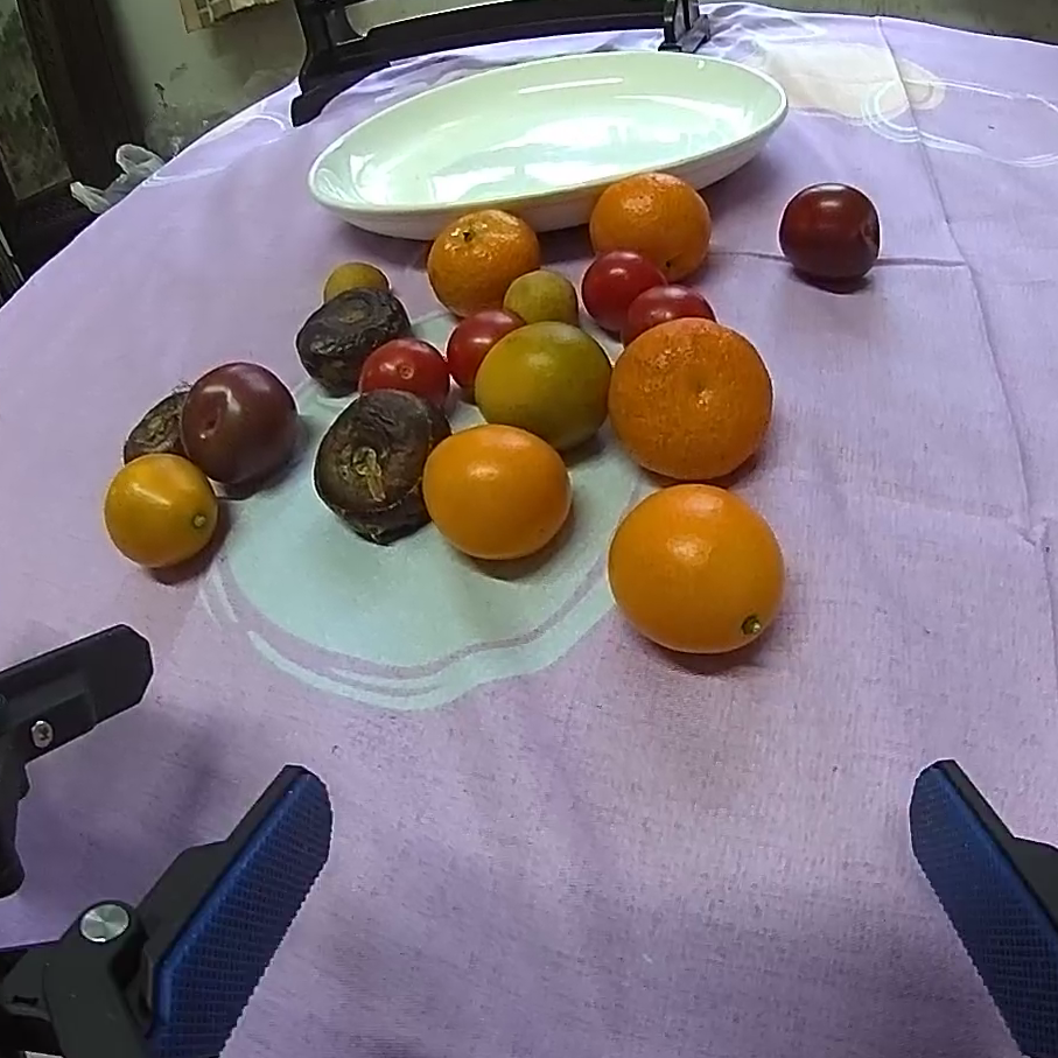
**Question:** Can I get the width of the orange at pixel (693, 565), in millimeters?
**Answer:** Width-wise, the orange at pixel (693, 565) comes in at 38 millimeters.

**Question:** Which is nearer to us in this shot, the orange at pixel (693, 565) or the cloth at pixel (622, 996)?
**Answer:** Of the orange at pixel (693, 565) and the cloth at pixel (622, 996), the shallower in depth is the cloth.

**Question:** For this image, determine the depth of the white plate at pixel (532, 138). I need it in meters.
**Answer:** Looking through the camera, the white plate at pixel (532, 138) is about 0.369 meters away.

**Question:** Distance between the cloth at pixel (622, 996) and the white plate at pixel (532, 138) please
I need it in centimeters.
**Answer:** Straight-line distance, the cloth at pixel (622, 996) to the white plate at pixel (532, 138): 42.1 centimeters.

